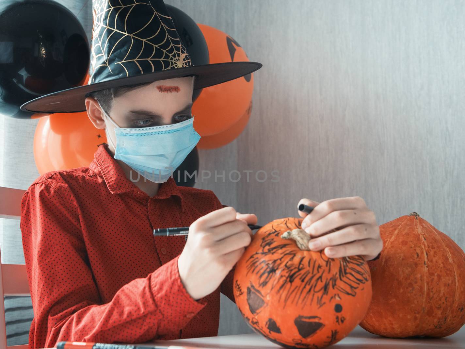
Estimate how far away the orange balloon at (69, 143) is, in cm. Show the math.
Edge pixels: (33, 142), (106, 142)
True size across the line of sight ≈ 23.5 cm
Size in pixels = 106 − 33 = 73 px
Focal length ≈ 450 px
Depth = focal length × true size ÷ size in pixels = 450 × 23.5 ÷ 73 = 144.9 cm
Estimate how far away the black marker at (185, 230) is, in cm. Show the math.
Edge pixels: (153, 233), (261, 227)
True size across the line of sight ≈ 16.0 cm
Size in pixels = √((261 − 153)² + (233 − 227)²) = 108 px
Depth = focal length × true size ÷ size in pixels = 450 × 16.0 ÷ 108 = 66.7 cm
